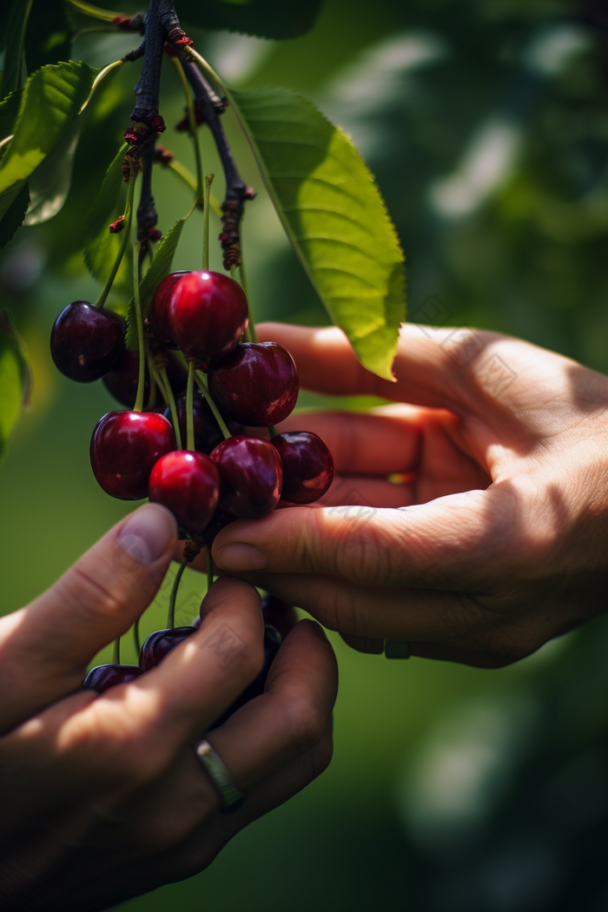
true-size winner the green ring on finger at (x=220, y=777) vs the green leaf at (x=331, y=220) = The green leaf.
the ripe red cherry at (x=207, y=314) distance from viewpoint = 235 mm.
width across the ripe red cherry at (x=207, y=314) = 23 mm.
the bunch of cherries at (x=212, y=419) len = 114 mm.
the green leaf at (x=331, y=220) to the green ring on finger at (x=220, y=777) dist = 155 mm.
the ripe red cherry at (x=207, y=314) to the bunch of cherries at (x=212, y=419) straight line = 37 mm.
